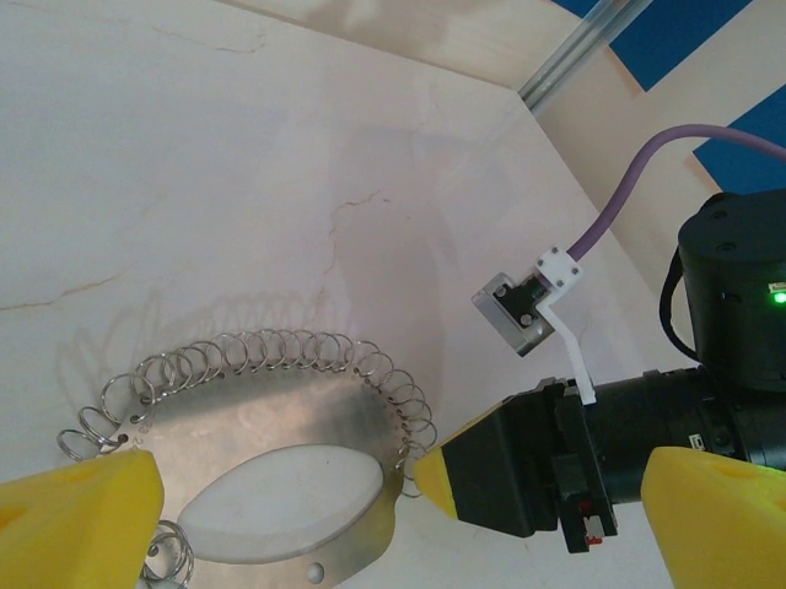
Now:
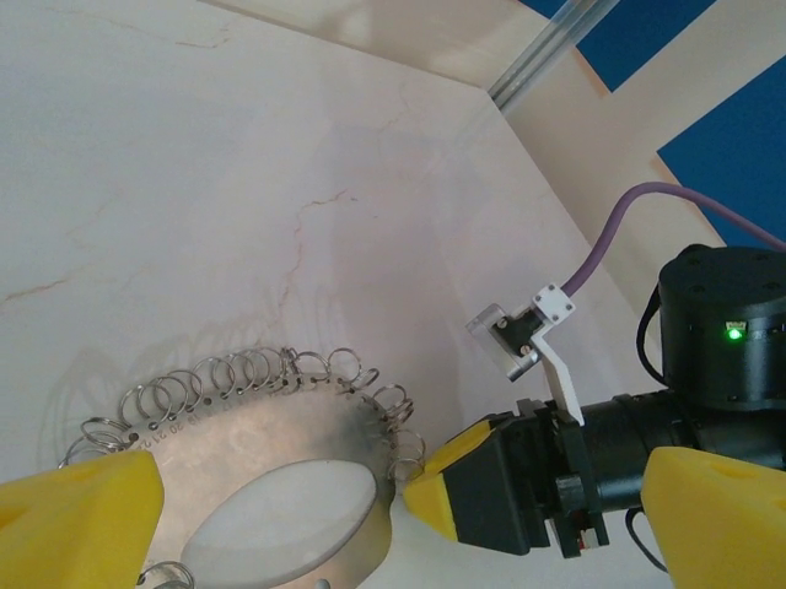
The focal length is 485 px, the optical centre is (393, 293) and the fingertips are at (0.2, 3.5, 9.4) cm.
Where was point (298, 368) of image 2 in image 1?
[314, 353]
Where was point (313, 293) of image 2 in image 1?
[346, 292]
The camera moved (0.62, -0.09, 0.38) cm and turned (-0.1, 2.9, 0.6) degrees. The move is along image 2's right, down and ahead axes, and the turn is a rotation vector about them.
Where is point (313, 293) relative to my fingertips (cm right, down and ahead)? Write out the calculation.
In image 1: (346, 292)
Lens distortion: small
With the camera's turn undone = (346, 292) rotated by (0.1, -2.9, -0.6) degrees = (321, 292)
Shift in x = 321 − 313 = 8 px, too small to triangulate
Estimated depth ≈ 33.2 cm
Right of the camera = (x − centre x) × depth / focal length = (313 − 393) × 33.2 / 485 = -5.5 cm
Down from the camera = (y − centre y) × depth / focal length = (293 − 293) × 33.2 / 485 = 0.0 cm
Offset = (right, down, depth) − fingertips = (-5.5, 0.0, 33.2) − (0.2, 3.5, 9.4) = (-5.7, -3.5, 23.8) cm
Between the fingers? no
